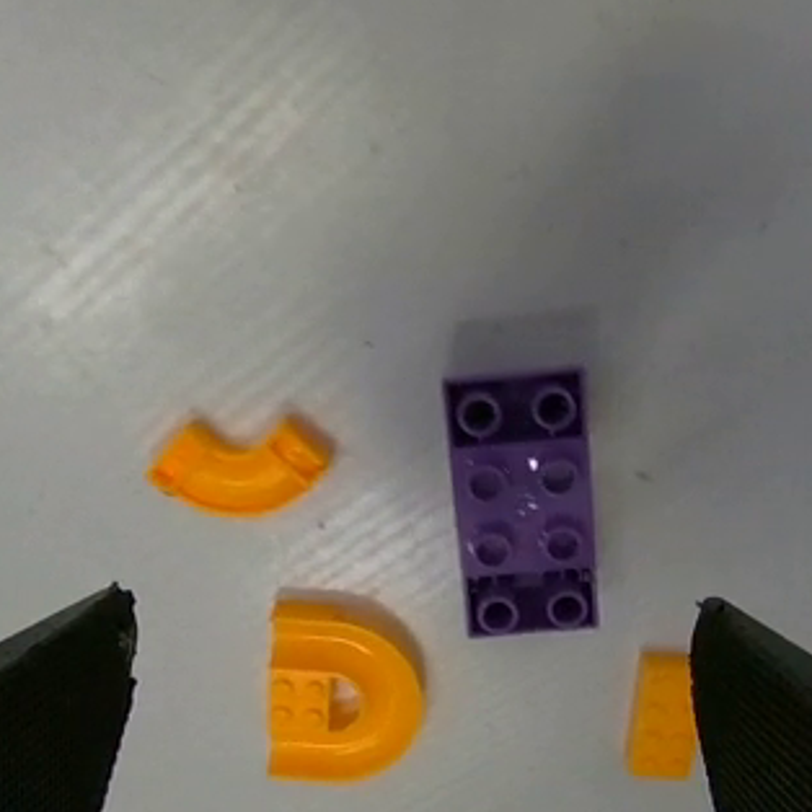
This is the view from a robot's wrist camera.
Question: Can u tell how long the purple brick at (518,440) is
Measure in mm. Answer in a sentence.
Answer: The physical length of the purple brick at (518,440) comes to roughly 61 millimeters.

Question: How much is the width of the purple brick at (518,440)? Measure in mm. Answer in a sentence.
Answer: To grasp the purple brick at (518,440), the gripper must open about 30 millimeters.

